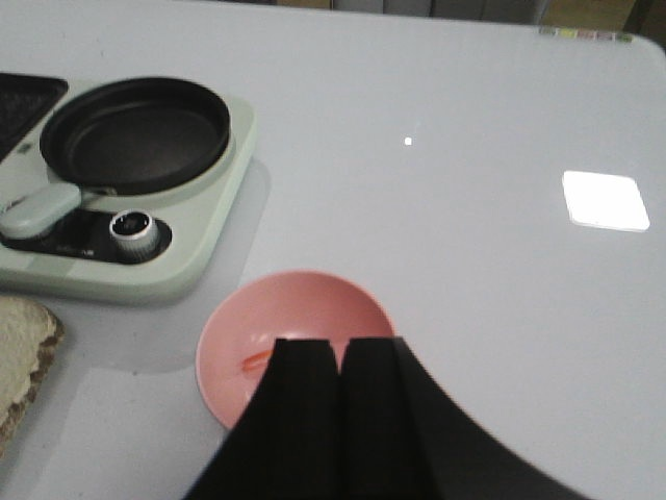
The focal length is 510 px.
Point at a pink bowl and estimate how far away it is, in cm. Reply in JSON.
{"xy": [292, 304], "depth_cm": 39.2}
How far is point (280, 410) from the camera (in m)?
0.086
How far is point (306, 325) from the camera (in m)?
0.396
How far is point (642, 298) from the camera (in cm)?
44.9
